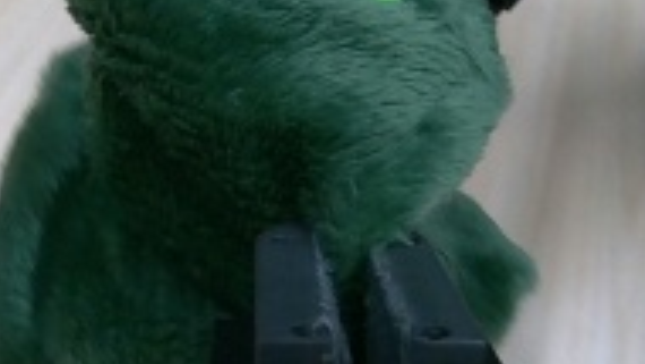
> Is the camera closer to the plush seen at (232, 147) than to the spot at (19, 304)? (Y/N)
Y
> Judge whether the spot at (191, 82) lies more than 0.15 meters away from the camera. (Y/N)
N
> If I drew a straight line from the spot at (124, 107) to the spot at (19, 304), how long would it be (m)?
0.04 meters
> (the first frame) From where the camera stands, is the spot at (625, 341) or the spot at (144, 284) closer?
the spot at (144, 284)
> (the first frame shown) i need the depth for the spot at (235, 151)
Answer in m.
0.10 meters
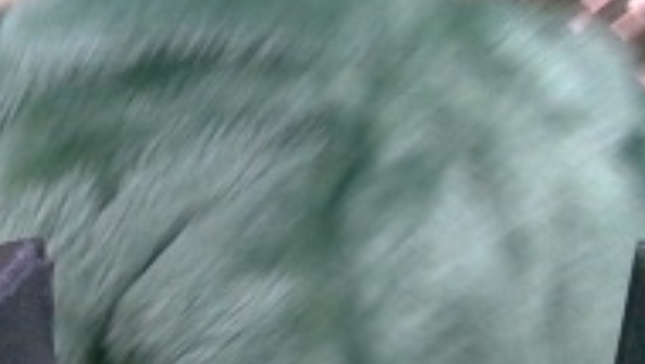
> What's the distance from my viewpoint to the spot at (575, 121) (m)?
0.14 meters
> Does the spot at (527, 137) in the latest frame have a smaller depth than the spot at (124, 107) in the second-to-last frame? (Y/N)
N
